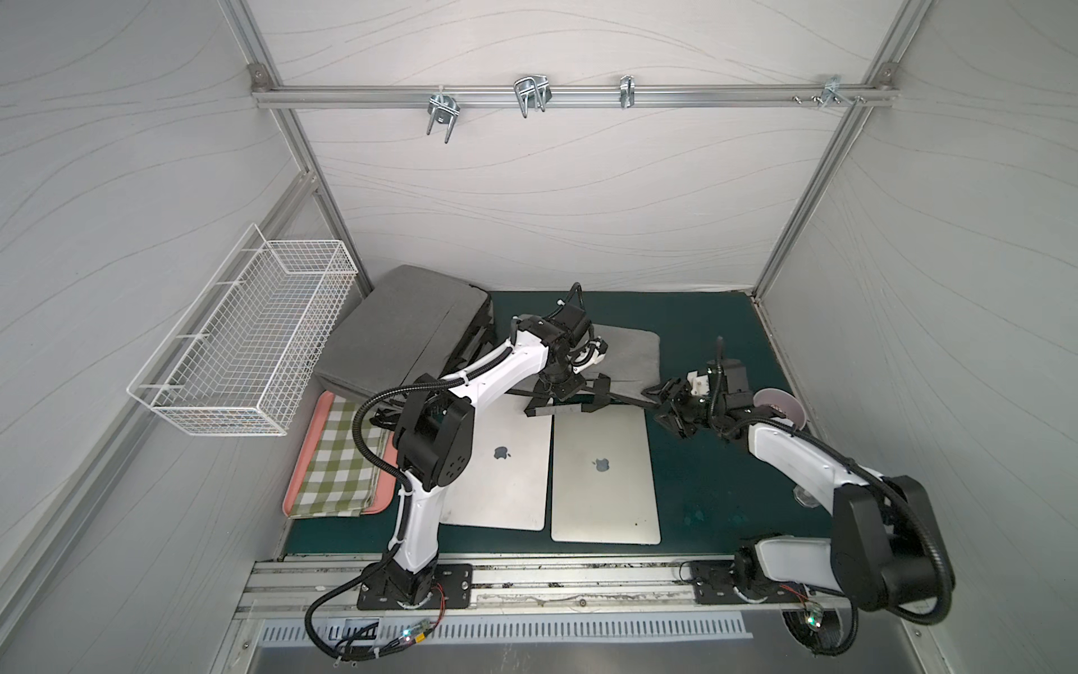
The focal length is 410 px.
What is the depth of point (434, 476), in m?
0.524
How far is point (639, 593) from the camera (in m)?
0.752
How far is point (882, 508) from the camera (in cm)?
47.7
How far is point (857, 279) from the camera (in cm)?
88.8
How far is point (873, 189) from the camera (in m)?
0.842
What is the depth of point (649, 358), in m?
1.005
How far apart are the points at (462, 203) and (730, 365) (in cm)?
73.0
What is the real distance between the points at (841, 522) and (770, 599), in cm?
39.7
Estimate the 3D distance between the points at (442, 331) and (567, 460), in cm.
43.8
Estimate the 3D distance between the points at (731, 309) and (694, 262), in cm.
20.8
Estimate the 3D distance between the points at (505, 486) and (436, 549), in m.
0.210
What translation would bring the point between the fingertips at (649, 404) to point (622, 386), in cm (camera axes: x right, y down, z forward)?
-5.6, -3.7, 0.8
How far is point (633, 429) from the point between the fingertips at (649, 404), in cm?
9.1
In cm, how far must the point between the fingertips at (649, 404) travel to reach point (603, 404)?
10.0
